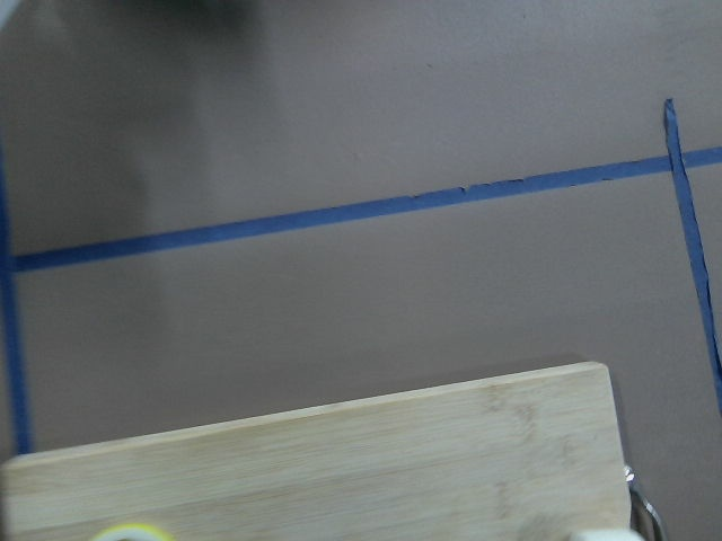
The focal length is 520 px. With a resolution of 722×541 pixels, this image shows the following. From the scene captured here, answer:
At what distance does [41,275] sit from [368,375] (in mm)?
178

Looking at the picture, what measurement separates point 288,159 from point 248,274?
0.215 feet

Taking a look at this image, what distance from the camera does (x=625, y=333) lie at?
0.29m

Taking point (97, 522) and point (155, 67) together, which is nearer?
point (97, 522)

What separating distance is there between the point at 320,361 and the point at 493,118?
0.537ft

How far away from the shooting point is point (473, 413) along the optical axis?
26.3 cm

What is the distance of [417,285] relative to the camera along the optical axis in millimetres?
283

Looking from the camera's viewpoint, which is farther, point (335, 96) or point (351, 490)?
point (335, 96)

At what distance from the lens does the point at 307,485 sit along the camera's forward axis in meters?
0.25

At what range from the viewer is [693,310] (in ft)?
0.97

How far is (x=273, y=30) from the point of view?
28.8cm

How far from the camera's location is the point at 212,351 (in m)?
0.27

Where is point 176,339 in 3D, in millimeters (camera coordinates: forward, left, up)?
(273, 96, -34)

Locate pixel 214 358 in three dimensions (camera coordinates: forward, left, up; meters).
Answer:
(0.272, 0.076, -0.044)

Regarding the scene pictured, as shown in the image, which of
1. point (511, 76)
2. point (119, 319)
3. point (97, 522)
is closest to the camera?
point (97, 522)

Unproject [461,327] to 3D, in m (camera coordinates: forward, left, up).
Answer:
(0.282, -0.054, -0.029)

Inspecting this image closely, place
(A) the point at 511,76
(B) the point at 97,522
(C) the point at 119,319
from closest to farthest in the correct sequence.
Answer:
(B) the point at 97,522, (C) the point at 119,319, (A) the point at 511,76

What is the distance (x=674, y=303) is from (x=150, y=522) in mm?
298

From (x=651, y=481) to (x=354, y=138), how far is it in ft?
0.81

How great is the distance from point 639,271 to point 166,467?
10.67 inches

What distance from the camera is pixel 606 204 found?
29.7cm

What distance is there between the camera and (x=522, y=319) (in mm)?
286

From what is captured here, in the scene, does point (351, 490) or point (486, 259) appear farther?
point (486, 259)
